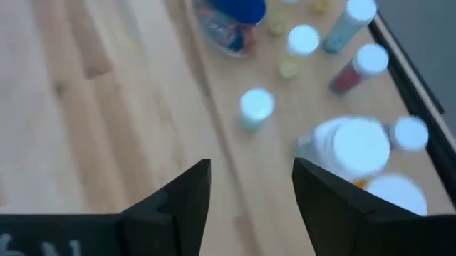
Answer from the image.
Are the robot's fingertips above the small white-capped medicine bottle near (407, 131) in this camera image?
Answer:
No.
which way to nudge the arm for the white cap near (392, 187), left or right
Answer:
Right.
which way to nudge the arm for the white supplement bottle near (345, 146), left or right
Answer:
Right.
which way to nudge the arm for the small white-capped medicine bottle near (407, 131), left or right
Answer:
Right.
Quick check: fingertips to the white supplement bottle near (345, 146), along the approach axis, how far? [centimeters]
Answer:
4.4 centimeters.
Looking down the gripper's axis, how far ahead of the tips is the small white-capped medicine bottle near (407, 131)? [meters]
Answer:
0.097 meters.
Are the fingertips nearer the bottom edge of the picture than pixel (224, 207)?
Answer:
No.
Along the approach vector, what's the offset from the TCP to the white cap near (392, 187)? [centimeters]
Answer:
4.6 centimeters.
